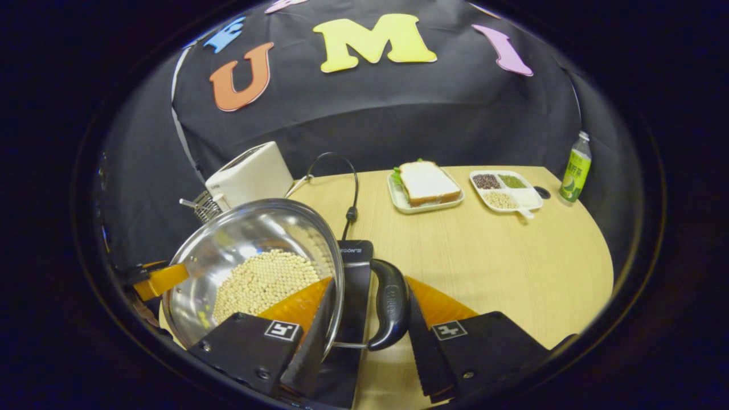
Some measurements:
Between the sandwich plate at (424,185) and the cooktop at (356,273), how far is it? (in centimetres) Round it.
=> 24 centimetres
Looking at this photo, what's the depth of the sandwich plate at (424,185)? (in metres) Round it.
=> 0.34 metres
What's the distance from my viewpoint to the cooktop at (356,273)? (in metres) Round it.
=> 0.20 metres
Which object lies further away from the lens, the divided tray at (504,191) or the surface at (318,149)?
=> the surface at (318,149)
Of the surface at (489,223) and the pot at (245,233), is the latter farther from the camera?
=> no
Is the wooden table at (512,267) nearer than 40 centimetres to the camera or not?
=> yes
